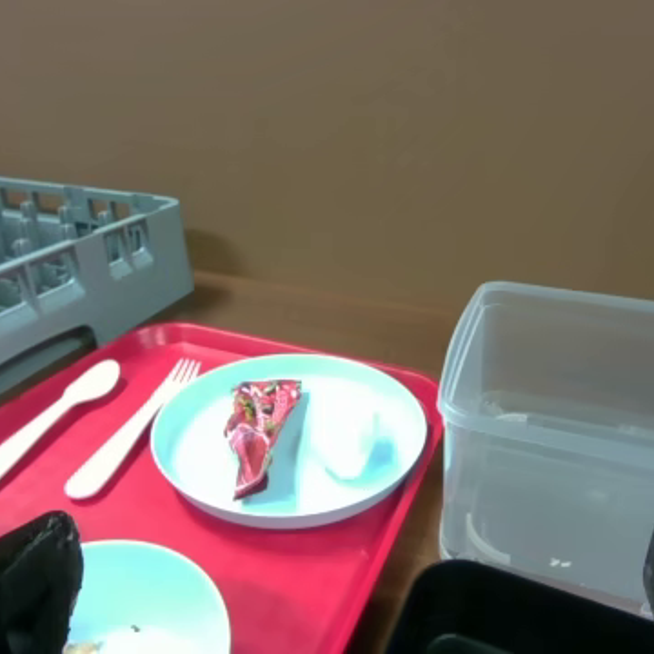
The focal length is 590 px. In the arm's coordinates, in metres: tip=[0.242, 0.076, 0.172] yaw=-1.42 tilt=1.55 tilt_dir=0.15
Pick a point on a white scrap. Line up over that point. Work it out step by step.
White scrap: at (355, 436)
Where the gripper would land: below the picture
Offset right in the picture ≈ -0.003 m
Offset up in the picture ≈ 0.259 m
Picture right, in the arm's axes = (cos(yaw), sin(yaw)) = (cos(-1.42), sin(-1.42)) = (0.150, -0.989)
Picture up, in the arm's axes = (-sin(yaw), cos(yaw)) = (0.989, 0.150)
Move = offset right · picture right + offset up · picture up = -0.003 · (0.150, -0.989) + 0.259 · (0.989, 0.150) = (0.256, 0.042) m
Target = tip + move = (0.242, 0.076) + (0.256, 0.042) = (0.498, 0.118) m
Distance to move = √(0.256² + 0.042²) = 0.259 m
Already lined up (within 0.02 m)? 0.259 ≥ 0.02, so no
